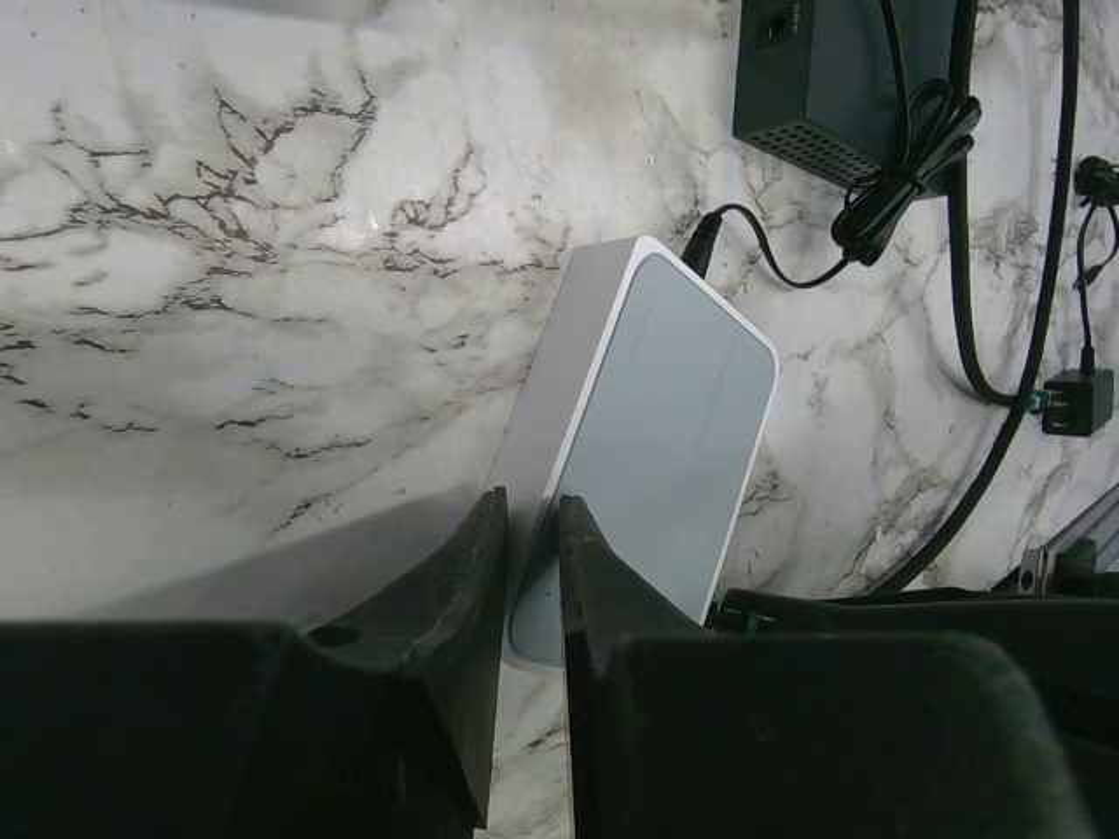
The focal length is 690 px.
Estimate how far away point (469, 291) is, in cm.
15.6
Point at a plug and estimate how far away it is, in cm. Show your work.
Pixel: (1081, 397)
Opposite edges: (1077, 371), (1077, 436)
Size in the image = 436 - 371 = 65 px
Physical size: about 4.1 cm
Distance = focal length * physical size / size in the image = 690 * 4.1 / 65 = 43.5 cm
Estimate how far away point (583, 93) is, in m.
0.172
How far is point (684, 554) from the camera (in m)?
0.178
